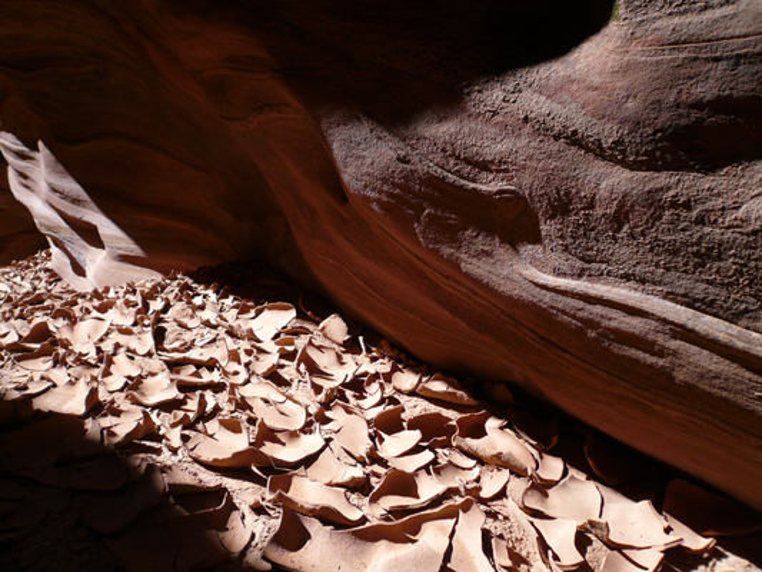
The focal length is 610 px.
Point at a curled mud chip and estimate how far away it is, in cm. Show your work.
Location: (313, 499)
Edge pixels: (268, 481), (363, 518)
Size in pixels = √((363 − 268)² + (518 − 481)²) = 102 px
Real size ≈ 13.0 cm
Depth = focal length × real size / size in pixels = 610 × 13.0 / 102 = 77.7 cm
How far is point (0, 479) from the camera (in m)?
0.76
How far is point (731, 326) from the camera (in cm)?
68.2
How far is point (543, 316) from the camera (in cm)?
82.3
